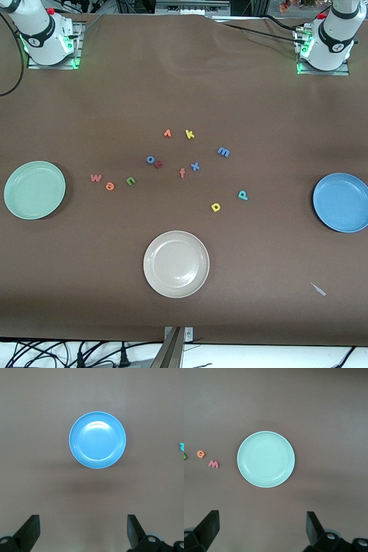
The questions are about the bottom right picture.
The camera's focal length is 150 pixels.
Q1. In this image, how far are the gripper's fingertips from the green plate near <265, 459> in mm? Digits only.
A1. 375

